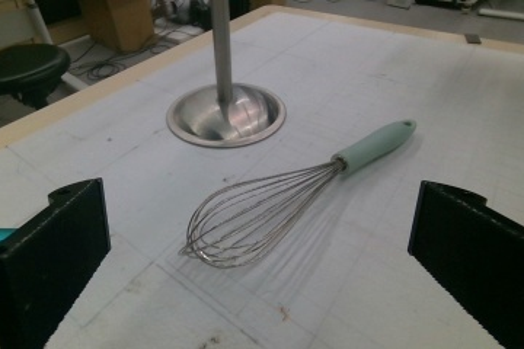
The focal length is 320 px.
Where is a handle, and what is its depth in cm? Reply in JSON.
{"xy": [390, 135], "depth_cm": 31.8}
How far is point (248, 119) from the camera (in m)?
0.377
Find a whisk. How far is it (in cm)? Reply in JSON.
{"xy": [243, 220], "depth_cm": 27.2}
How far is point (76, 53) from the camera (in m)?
2.213
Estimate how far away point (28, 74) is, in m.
1.005
